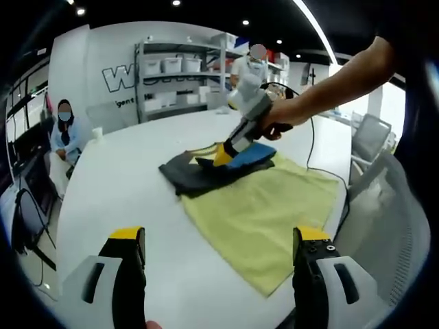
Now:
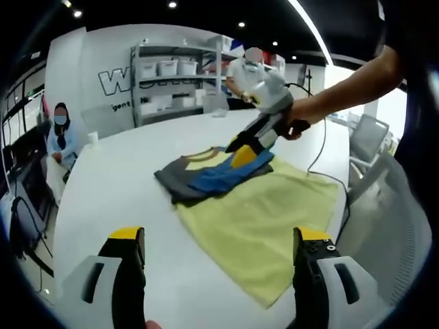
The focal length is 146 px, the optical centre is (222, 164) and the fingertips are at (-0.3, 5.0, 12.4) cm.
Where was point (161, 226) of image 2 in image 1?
[165, 218]
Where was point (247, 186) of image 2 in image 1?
[249, 180]
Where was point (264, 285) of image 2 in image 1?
[265, 274]
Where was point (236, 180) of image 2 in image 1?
[238, 174]
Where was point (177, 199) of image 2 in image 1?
[181, 190]
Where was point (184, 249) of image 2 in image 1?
[187, 239]
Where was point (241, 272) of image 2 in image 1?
[242, 261]
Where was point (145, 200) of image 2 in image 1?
[149, 193]
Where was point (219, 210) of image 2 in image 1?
[221, 202]
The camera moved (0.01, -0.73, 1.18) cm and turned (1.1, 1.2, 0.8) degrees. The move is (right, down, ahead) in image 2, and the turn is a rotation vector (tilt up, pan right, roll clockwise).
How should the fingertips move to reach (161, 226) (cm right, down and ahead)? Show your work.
Same point in image 1: (165, 218)
Lens distortion: too large to triangulate
Depth by eye ≈ 22.8 cm
Right of the camera ≈ -10.9 cm
Down from the camera ≈ 11.2 cm
From the fingertips = (right, down, depth) - fingertips = (-10.9, 11.2, 22.8) - (-0.3, 5.0, 12.4) = (-10.6, 6.2, 10.4) cm
Would the fingertips close on that exact spot? no
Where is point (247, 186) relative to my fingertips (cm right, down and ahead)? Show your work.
Same point in image 1: (249, 180)
Lens distortion: small
Without the rotation = (249, 180) rotated by (-1.1, -1.2, -0.8) degrees = (246, 182)
Parallax in y = 182 - 186 = -4 px, too small to triangulate
Depth by eye ≈ 33.2 cm
Right of the camera ≈ 6.0 cm
Down from the camera ≈ 5.2 cm
From the fingertips = (right, down, depth) - fingertips = (6.0, 5.2, 33.2) - (-0.3, 5.0, 12.4) = (6.3, 0.2, 20.8) cm
Would the fingertips close on that exact spot? no
